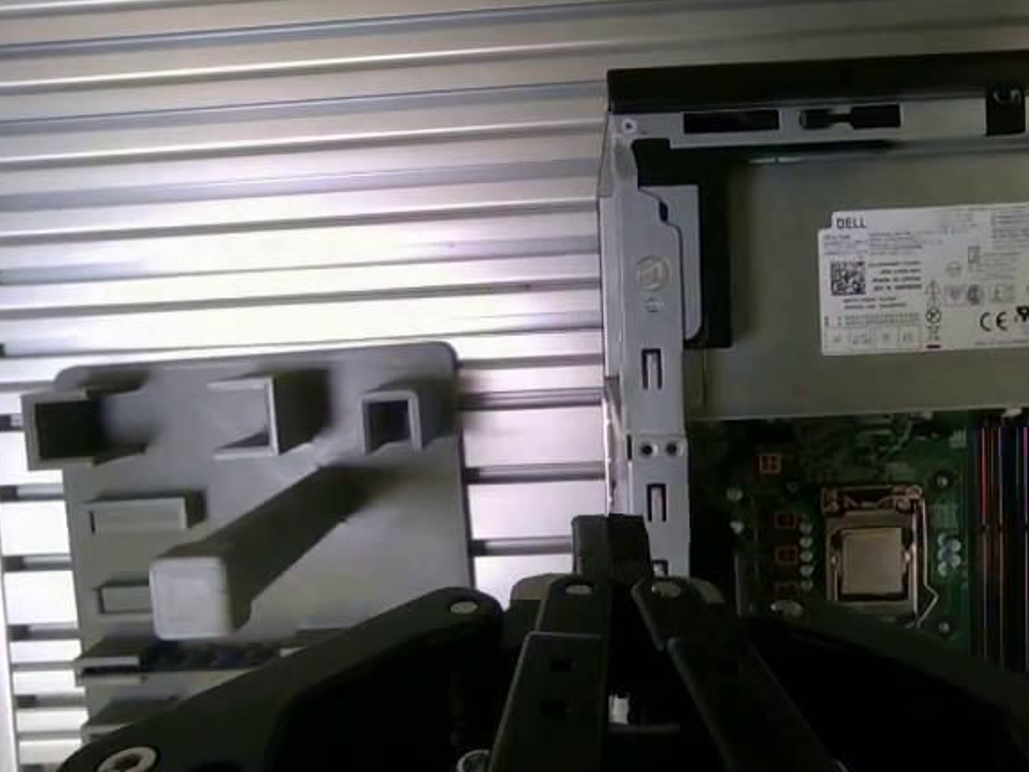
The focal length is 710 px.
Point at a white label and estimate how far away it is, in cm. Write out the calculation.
Location: (929, 279)
Edge pixels: (948, 206), (955, 348)
Size in the image = √((955 - 948)² + (348 - 206)²) = 142 px
Real size ≈ 4.2 cm
Distance from the camera = focal length × real size / size in the image = 710 × 4.2 / 142 = 21.0 cm
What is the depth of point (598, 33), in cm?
35.8
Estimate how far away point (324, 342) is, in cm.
37.6
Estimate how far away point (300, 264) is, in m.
0.374
